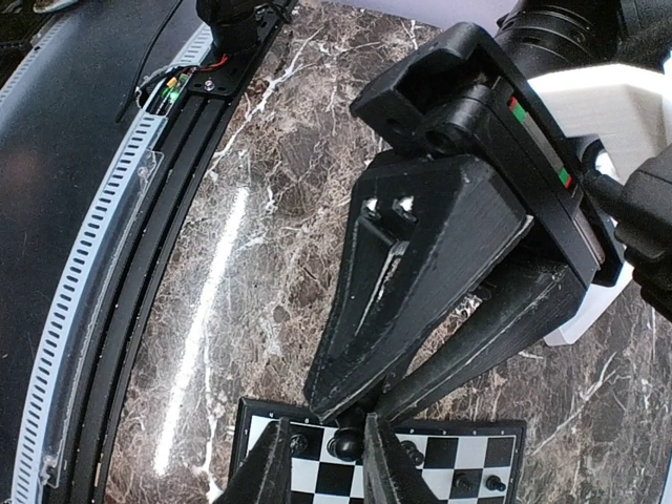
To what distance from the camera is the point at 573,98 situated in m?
0.067

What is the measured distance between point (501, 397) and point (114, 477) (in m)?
0.402

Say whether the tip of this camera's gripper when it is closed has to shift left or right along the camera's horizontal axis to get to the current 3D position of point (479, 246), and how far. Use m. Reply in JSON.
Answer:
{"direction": "right", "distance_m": 0.034}

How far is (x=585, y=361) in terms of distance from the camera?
33.1 cm

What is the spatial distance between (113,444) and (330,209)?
1.096ft

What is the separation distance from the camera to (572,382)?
0.323 metres

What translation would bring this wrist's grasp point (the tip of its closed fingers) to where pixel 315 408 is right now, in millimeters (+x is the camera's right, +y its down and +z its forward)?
(-3, -8, 2)

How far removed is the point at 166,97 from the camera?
41.2 cm

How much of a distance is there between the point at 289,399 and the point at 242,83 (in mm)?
376

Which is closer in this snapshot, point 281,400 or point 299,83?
point 281,400

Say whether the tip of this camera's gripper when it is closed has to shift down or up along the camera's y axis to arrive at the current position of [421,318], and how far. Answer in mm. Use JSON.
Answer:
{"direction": "up", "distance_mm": 36}

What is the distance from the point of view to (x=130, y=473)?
27.5 centimetres

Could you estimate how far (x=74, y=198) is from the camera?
36.1cm

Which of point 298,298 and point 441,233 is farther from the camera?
point 298,298

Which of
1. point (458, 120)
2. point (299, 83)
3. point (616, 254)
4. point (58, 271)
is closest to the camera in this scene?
point (458, 120)

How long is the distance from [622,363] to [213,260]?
19.70 inches

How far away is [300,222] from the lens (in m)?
0.367

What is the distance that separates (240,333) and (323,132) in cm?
24.2

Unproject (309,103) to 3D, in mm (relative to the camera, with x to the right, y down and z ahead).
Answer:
(-21, -184, 418)

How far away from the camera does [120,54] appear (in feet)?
1.446

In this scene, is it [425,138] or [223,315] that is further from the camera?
[223,315]

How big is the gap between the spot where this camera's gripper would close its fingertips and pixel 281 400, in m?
0.236

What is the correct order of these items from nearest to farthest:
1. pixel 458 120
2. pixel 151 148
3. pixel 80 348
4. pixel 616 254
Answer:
pixel 458 120 → pixel 616 254 → pixel 80 348 → pixel 151 148

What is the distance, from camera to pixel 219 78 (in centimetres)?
41.5

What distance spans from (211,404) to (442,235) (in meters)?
0.302

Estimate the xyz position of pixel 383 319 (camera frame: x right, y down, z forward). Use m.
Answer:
(0.014, 0.016, 0.086)

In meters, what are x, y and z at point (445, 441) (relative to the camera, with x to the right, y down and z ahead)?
(0.110, 0.173, 0.288)
